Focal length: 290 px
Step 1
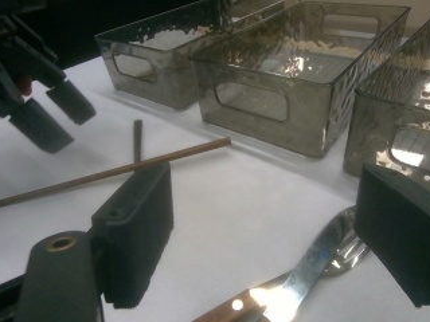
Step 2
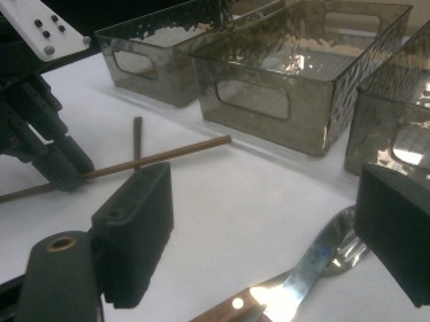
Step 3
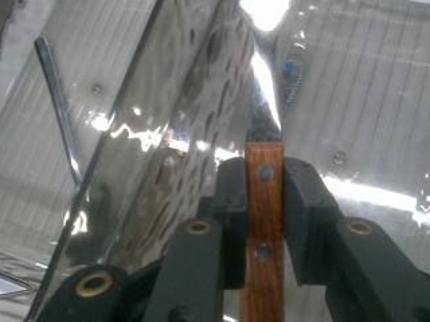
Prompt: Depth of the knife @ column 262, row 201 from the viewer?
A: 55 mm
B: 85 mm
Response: B

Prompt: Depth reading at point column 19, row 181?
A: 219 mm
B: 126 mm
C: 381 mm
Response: A

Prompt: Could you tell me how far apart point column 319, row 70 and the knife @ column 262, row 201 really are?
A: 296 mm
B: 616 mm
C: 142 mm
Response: C

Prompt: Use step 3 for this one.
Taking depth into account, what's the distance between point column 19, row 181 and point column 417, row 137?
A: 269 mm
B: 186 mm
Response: A

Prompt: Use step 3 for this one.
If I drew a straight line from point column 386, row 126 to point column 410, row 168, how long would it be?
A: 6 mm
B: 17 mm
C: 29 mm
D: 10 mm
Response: C

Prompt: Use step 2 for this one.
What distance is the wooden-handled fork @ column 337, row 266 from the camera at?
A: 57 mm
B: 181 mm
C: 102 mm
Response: B

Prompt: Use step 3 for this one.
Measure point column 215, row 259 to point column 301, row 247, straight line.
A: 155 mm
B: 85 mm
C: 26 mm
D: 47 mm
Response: C

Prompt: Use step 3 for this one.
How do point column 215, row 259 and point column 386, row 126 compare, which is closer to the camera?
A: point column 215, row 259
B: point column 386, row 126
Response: A

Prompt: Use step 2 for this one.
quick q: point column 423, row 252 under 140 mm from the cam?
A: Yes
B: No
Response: A

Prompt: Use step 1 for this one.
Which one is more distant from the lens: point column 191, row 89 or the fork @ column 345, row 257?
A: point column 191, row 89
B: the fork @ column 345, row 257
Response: A

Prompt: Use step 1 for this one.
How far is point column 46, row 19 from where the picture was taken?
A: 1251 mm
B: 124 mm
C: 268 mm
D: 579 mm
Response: D

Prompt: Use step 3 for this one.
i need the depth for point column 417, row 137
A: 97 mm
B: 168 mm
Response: B

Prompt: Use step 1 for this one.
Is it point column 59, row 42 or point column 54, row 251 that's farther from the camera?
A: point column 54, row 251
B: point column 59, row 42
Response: B

